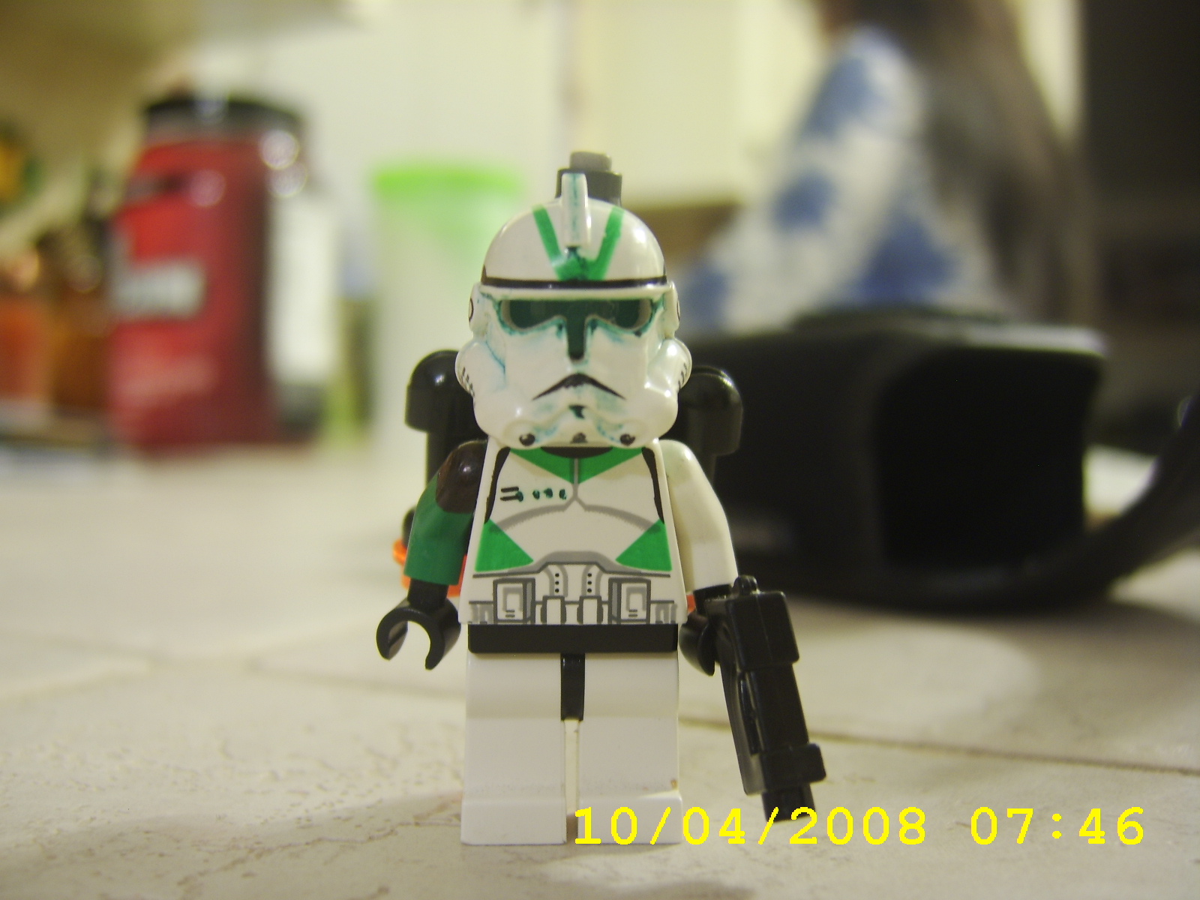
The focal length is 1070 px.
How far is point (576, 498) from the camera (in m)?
0.071
